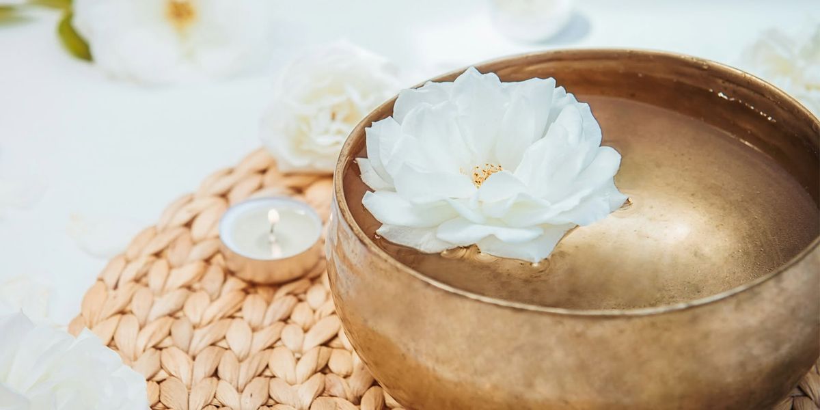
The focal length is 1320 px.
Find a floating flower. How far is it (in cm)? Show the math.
Pixel: (487, 167)
Edges: (359, 167), (618, 167)
Size in pixels = 618 - 359 = 259 px
Physical size: about 8.2 cm
Distance = focal length * physical size / size in pixels = 1320 * 8.2 / 259 = 41.8 cm
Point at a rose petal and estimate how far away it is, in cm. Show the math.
Pixel: (482, 231)
Edges: (436, 231), (540, 234)
Size in pixels = sqrt((540 - 436)^2 + (234 - 231)^2) = 104 px
Physical size: about 3.2 cm
Distance = focal length * physical size / size in pixels = 1320 * 3.2 / 104 = 40.6 cm
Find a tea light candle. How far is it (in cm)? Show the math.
Pixel: (270, 238)
Edges: (221, 240), (319, 237)
Size in pixels = sqrt((319 - 221)^2 + (240 - 237)^2) = 98 px
Physical size: about 3.9 cm
Distance = focal length * physical size / size in pixels = 1320 * 3.9 / 98 = 52.5 cm
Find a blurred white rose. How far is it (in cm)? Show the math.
Pixel: (323, 103)
Edges: (274, 156), (372, 54)
Size in pixels = sqrt((372 - 274)^2 + (156 - 54)^2) = 141 px
Physical size: about 6.1 cm
Distance = focal length * physical size / size in pixels = 1320 * 6.1 / 141 = 57.1 cm
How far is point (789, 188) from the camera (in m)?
0.441
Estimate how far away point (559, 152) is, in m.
0.409
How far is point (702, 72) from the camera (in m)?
0.464
